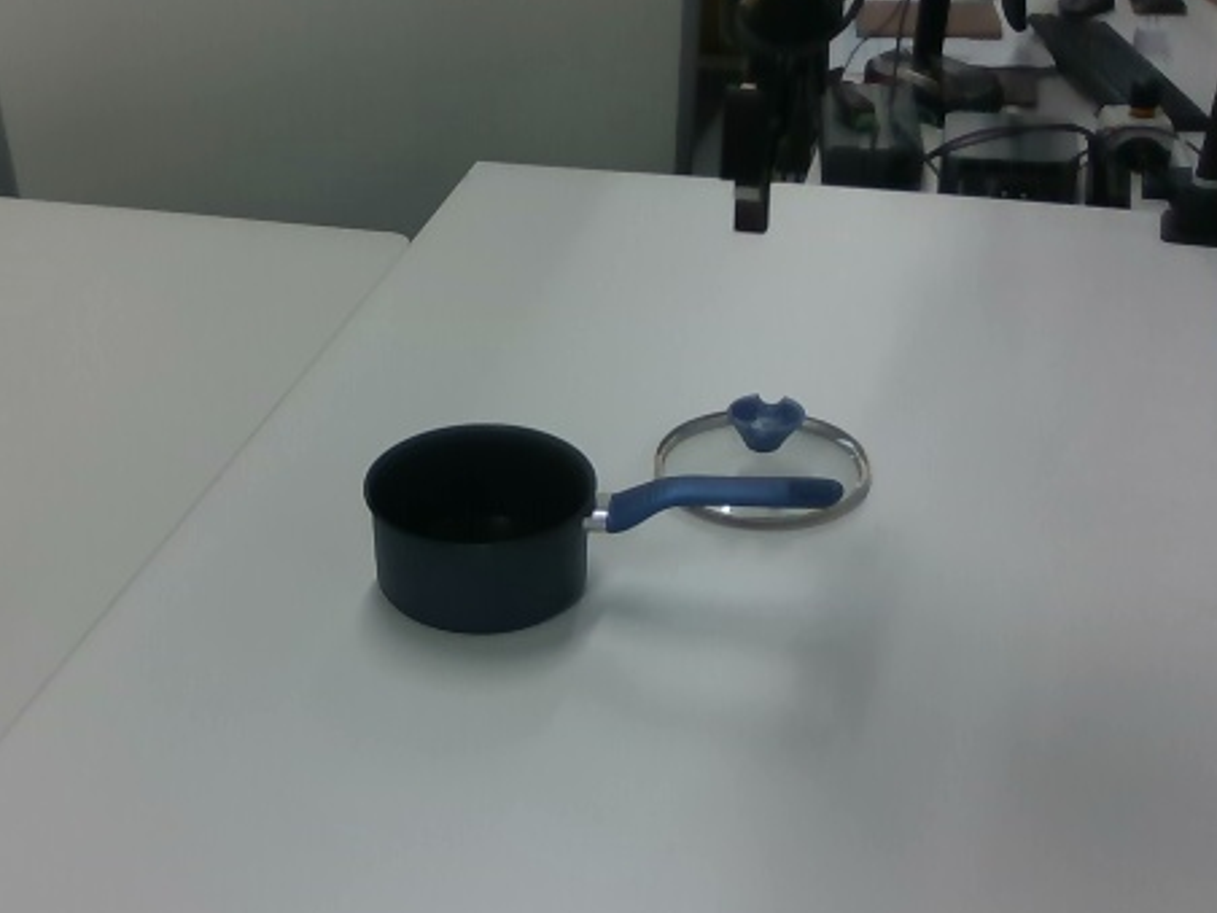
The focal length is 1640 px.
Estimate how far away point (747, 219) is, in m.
1.054
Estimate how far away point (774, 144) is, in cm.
102.6
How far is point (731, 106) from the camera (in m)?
0.997
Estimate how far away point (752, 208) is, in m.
1.045
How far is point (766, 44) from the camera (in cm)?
99.6
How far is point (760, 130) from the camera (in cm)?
99.6
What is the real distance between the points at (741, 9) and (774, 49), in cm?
3.1
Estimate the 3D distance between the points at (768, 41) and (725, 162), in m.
0.074
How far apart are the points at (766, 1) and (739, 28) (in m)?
0.025
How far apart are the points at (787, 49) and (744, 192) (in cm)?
8.9
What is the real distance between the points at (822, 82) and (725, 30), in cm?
11.9
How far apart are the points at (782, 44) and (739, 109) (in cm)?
4.6
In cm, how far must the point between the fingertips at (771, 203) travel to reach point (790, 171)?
4.4
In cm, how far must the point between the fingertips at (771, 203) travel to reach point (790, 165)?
4.5
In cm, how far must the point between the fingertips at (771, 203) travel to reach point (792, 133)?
5.4
